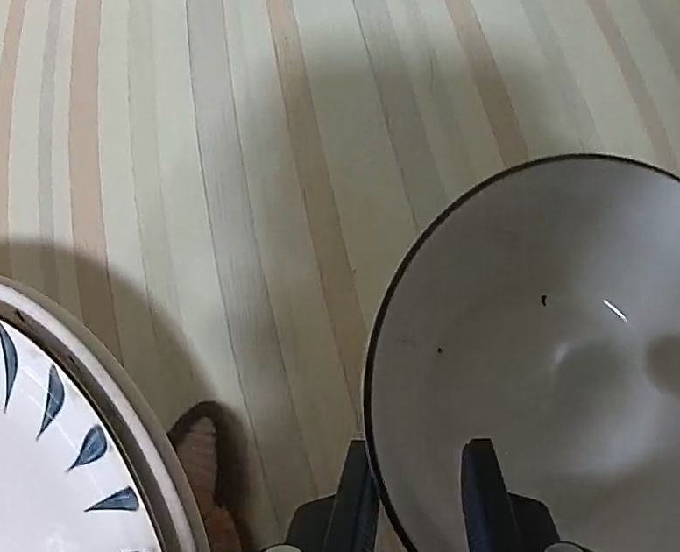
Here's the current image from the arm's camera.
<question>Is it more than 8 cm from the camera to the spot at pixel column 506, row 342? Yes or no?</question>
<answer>Yes</answer>
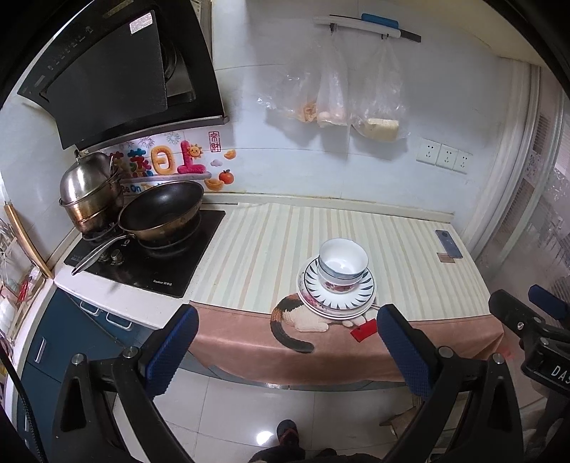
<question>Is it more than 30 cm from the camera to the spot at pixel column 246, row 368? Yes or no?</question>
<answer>Yes</answer>
